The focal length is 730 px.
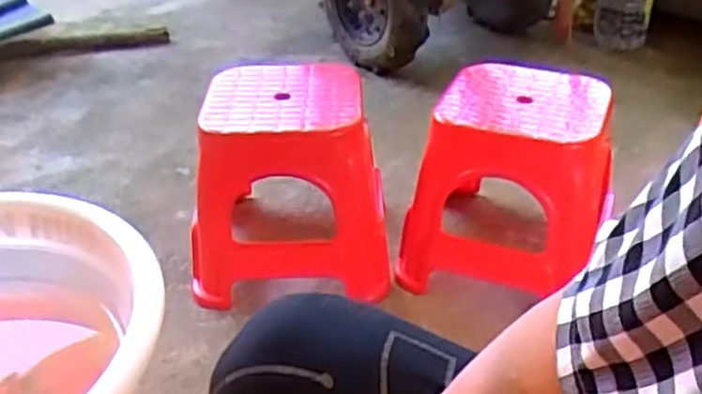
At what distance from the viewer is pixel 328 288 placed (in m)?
1.210

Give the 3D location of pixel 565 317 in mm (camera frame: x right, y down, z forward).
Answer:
(93, 53, 318)

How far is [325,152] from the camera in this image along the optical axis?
1.114 m

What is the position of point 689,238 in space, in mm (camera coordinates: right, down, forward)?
(114, 14, 245)

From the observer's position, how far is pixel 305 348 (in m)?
0.461

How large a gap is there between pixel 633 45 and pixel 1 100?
69.59 inches

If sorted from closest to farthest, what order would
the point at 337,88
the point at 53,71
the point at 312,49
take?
1. the point at 337,88
2. the point at 53,71
3. the point at 312,49

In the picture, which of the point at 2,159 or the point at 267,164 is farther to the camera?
the point at 2,159

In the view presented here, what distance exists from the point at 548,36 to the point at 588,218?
1223 millimetres

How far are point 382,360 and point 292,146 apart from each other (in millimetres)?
720

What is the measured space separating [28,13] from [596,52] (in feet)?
5.006

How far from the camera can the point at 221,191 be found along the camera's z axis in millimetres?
1177

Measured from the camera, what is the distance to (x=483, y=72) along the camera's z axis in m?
1.259

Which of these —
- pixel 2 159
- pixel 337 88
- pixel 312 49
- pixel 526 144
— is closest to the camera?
pixel 526 144

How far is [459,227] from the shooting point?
144.1 centimetres

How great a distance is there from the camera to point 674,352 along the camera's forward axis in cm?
26.5

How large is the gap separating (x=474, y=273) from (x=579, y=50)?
1121 mm

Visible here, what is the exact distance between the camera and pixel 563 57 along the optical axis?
208.4 cm

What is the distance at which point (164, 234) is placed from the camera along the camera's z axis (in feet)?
4.524

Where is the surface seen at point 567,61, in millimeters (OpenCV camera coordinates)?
(614, -385, 2073)

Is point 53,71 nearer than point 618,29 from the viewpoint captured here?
Yes

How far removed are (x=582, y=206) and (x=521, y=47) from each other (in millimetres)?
1249

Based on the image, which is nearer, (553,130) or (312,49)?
(553,130)
